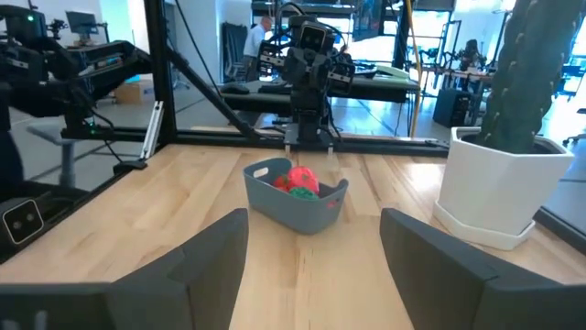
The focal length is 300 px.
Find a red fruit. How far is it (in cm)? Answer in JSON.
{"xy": [302, 177], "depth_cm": 45.0}
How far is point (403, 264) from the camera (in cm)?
9.0
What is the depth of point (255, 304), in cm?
29.8
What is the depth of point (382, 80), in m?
1.056
